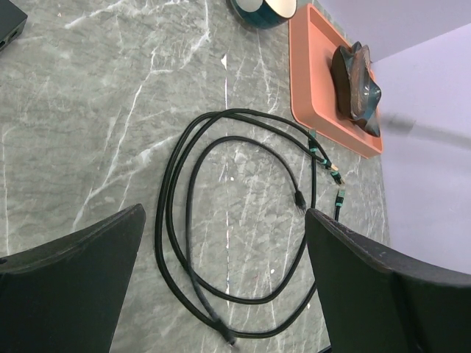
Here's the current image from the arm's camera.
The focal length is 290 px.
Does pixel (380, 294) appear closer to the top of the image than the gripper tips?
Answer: no
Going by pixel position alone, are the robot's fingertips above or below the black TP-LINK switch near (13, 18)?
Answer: below
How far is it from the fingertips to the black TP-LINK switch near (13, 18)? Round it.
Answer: 21 centimetres
